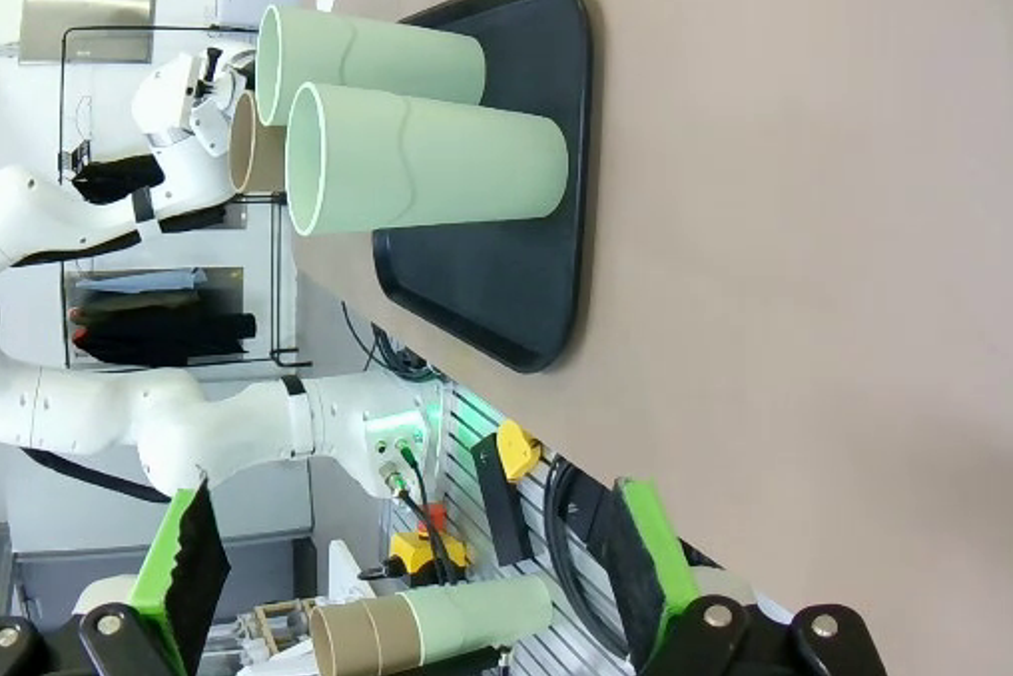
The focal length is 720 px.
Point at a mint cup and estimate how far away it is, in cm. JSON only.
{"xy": [304, 42], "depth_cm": 45.2}
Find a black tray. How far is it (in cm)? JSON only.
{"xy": [495, 282], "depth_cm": 52.2}
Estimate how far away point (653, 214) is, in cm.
36.7
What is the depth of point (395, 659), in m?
0.641
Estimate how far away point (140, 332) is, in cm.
387.7
